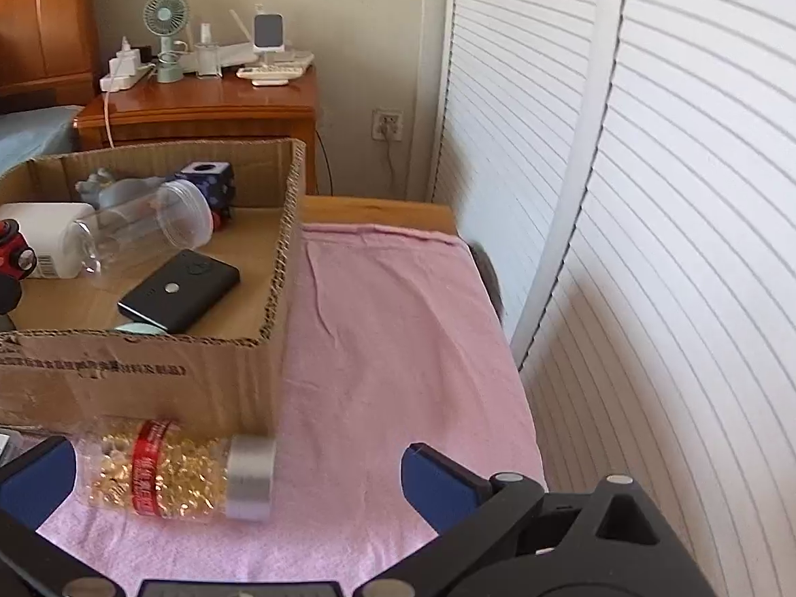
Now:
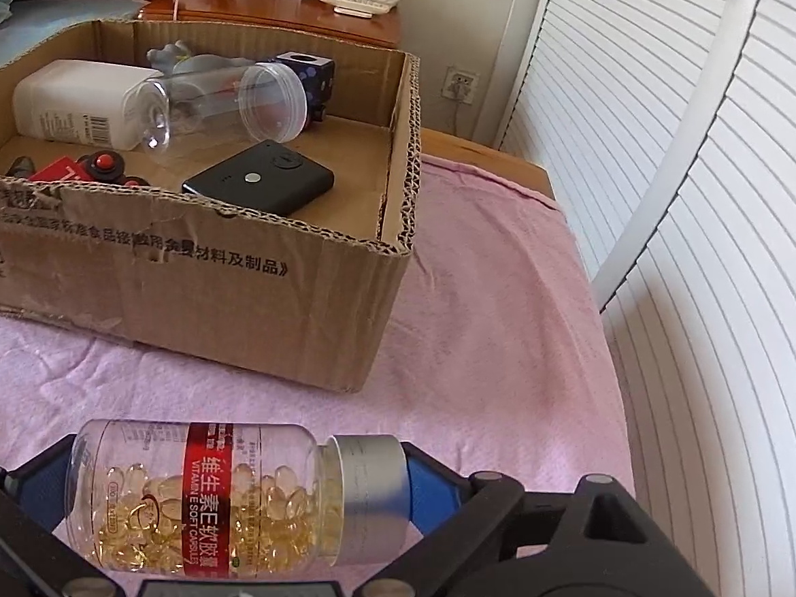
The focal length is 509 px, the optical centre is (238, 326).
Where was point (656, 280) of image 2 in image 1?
[583, 275]
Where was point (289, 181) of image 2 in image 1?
[201, 284]
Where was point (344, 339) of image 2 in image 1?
[242, 411]
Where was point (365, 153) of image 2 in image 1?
[270, 239]
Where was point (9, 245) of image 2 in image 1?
out of view
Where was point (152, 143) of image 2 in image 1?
[90, 270]
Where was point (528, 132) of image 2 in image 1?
[457, 155]
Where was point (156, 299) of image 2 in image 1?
[103, 404]
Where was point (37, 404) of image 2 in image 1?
hidden
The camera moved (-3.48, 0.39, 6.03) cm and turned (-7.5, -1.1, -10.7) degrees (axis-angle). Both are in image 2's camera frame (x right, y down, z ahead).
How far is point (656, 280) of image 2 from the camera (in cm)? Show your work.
Match in image 1: (583, 275)
Lens distortion: too large to triangulate
Depth ≈ 39.7 cm
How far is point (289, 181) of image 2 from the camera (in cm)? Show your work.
Match in image 1: (201, 284)
Lens distortion: small
Corrected for the turn = (201, 284) rotated by (7.5, 1.1, 10.7) degrees = (225, 211)
Shift in x = 225 - 289 = -64 px
Pixels from centre = 225 - 238 = -13 px
Depth = (focal length · move right - pixels from centre · move ahead) / shift = (509 · (-3.48) - (-13) · 6.03) / (-64) = (-1771.32 - (-78.39)) / (-64) = -1692.93 / (-64) = 26.5 cm
